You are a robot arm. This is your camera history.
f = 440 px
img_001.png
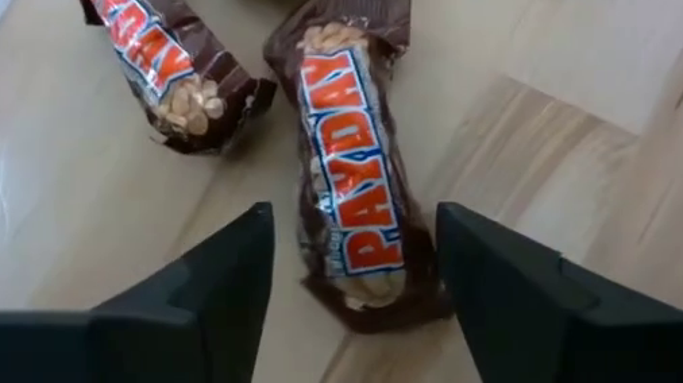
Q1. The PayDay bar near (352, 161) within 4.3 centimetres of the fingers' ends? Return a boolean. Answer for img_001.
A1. True

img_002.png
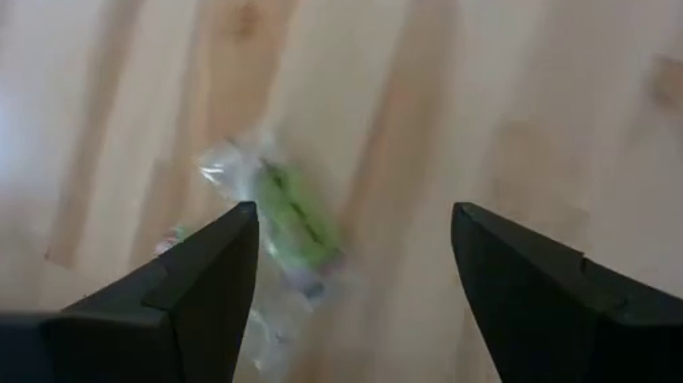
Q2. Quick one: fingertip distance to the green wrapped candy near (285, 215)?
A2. About 8.7 centimetres.

